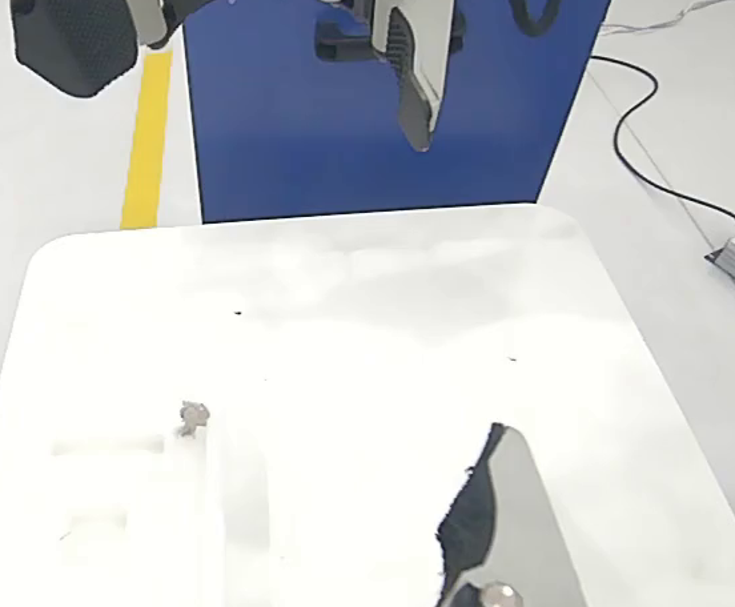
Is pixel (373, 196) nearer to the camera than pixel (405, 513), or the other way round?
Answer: Closer: pixel (405, 513)
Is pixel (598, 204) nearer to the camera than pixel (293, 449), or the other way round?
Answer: Closer: pixel (293, 449)
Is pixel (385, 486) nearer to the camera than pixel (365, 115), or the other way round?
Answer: Closer: pixel (385, 486)
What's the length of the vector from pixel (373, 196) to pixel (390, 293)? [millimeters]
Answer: About 191 millimetres.
